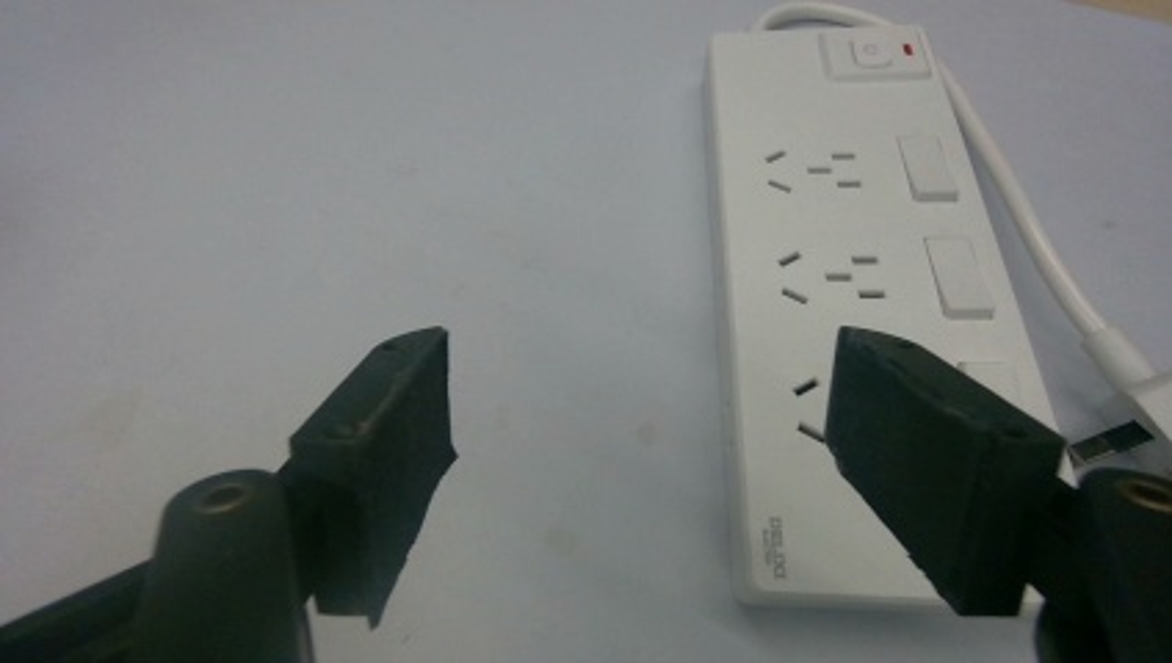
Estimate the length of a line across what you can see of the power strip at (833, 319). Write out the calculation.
Real size ≈ 8.7 cm
Edge pixels: (722, 326), (1017, 310)
Size in the image = √((1017 - 722)² + (326 - 310)²) = 295 px
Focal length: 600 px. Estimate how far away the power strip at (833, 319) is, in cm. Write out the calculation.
Distance from the camera = focal length · real size / size in the image = 600 · 8.7 / 295 = 17.7 cm
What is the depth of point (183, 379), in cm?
22.0
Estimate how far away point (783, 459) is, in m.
0.163
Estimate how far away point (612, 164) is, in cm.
25.2
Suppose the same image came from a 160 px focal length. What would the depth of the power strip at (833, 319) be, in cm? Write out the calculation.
Distance from the camera = focal length · real size / size in the image = 160 · 8.7 / 295 = 4.7 cm
